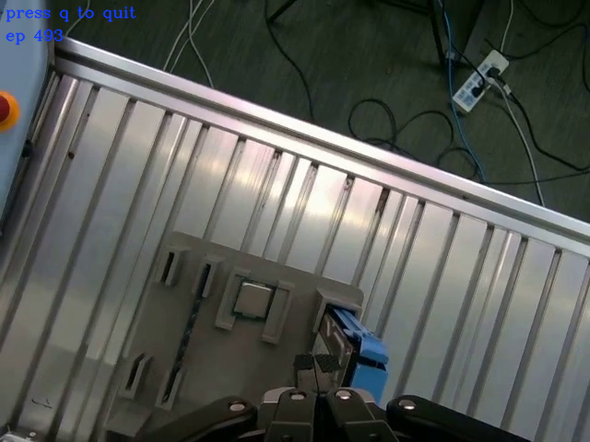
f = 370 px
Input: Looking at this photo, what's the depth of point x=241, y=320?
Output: From where the picture was taken, point x=241, y=320 is about 36.4 centimeters away.
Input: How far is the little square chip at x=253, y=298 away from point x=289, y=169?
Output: The actual distance between the little square chip at x=253, y=298 and point x=289, y=169 is close to 13.6 centimeters.
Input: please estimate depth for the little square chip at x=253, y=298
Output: The little square chip at x=253, y=298 appears at a camera distance of 35.7 centimeters.
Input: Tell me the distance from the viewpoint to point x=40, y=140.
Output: The camera is separated from point x=40, y=140 by 37.1 centimeters.
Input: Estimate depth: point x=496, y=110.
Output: In camera coordinates, point x=496, y=110 has a depth of 126.1 centimeters.
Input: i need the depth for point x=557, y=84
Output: From the viewpoint of this photo, point x=557, y=84 is 127.5 centimeters away.
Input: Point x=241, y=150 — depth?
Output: Point x=241, y=150 has a depth from the camera of 38.4 centimeters.
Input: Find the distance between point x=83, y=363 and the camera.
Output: Measured from the camera, point x=83, y=363 is 36.3 centimeters away.
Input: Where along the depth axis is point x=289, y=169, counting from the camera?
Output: Measured from the camera, point x=289, y=169 is 38.2 centimeters away.
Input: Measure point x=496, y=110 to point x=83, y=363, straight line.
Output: The vector from point x=496, y=110 to point x=83, y=363 has a length of 139.2 centimeters.
